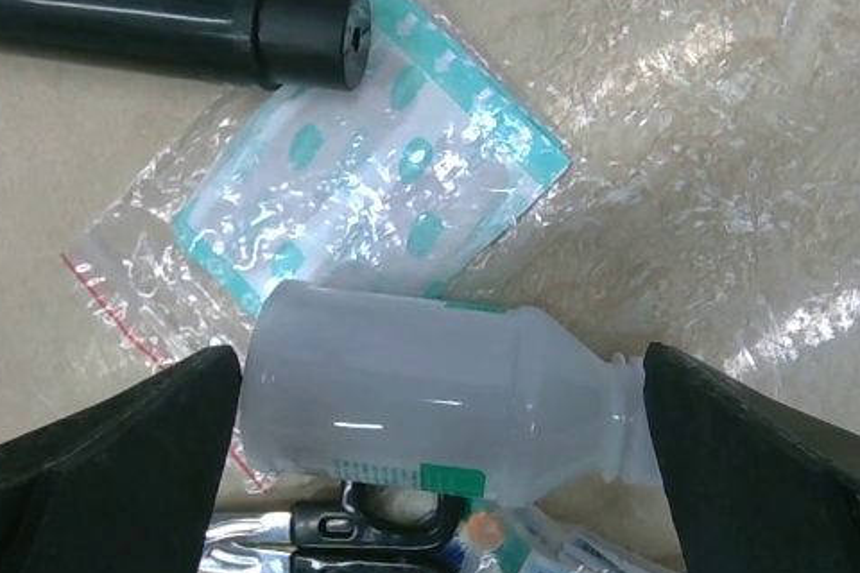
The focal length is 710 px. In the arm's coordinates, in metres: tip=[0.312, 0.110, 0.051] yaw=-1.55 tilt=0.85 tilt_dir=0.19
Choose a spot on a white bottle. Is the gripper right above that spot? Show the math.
White bottle: pixel (432, 387)
Where the gripper would land: (439, 364)
Offset right in the picture ≈ 0.001 m
Offset up in the picture ≈ -0.004 m
Picture right, in the arm's axes = (cos(yaw), sin(yaw)) = (cos(-1.55), sin(-1.55)) = (0.021, -1.000)
Picture up, in the arm's axes = (-sin(yaw), cos(yaw)) = (1.000, 0.021)
Move = offset right × picture right + offset up × picture up = 0.001 × (0.021, -1.000) + (-0.004) × (1.000, 0.021) = (-0.004, -0.001) m
New position = tip + move = (0.312, 0.110) + (-0.004, -0.001) = (0.308, 0.109) m
Length of the move = √((-0.004)² + (-0.001)²) = 0.004 m
Lined up (within 0.02 m)? 0.004 < 0.02, so yes
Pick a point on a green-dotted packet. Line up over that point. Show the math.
Green-dotted packet: pixel (378, 181)
Where the gripper would land: (439, 364)
Offset right in the picture ≈ -0.021 m
Offset up in the picture ≈ 0.041 m
Picture right, in the arm's axes = (cos(yaw), sin(yaw)) = (cos(-1.55), sin(-1.55)) = (0.021, -1.000)
Picture up, in the arm's axes = (-sin(yaw), cos(yaw)) = (1.000, 0.021)
Move = offset right × picture right + offset up × picture up = -0.021 × (0.021, -1.000) + 0.041 × (1.000, 0.021) = (0.041, 0.022) m
New position = tip + move = (0.312, 0.110) + (0.041, 0.022) = (0.353, 0.132) m
Length of the move = √(0.041² + 0.022²) = 0.047 m
Lined up before the move (within 0.02 m)? 0.047 ≥ 0.02, so no
